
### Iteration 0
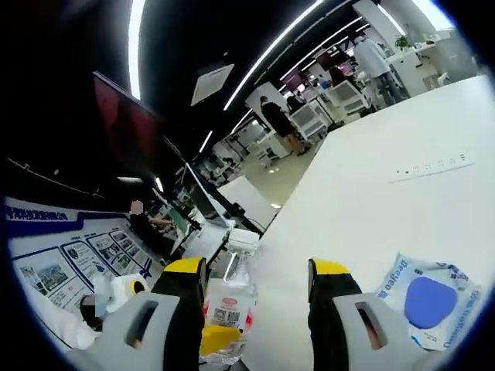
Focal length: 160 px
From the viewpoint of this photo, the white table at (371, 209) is 0.3 m away.
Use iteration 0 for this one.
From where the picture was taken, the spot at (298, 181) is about 2.7 m away.

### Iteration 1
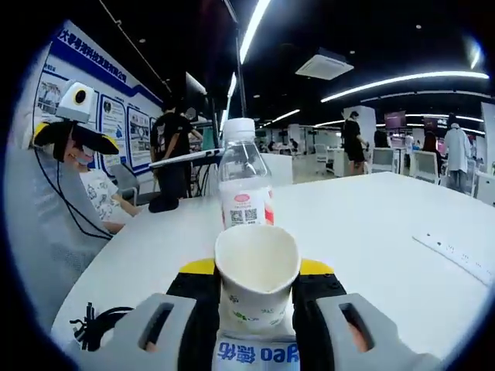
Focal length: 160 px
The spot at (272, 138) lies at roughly 5.1 m from the camera.
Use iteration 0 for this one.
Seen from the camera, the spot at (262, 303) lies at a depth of 0.4 m.
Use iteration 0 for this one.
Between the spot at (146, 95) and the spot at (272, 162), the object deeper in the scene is the spot at (272, 162).
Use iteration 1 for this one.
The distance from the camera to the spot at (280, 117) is 5.0 m.
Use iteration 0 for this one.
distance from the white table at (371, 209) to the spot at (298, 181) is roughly 2.4 m
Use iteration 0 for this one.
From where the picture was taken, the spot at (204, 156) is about 5.1 m away.
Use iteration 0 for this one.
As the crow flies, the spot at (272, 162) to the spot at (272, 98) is 2.3 m.
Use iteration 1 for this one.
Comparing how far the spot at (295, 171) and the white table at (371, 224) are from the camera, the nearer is the white table at (371, 224).
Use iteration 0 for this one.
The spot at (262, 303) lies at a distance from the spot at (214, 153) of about 5.1 m.
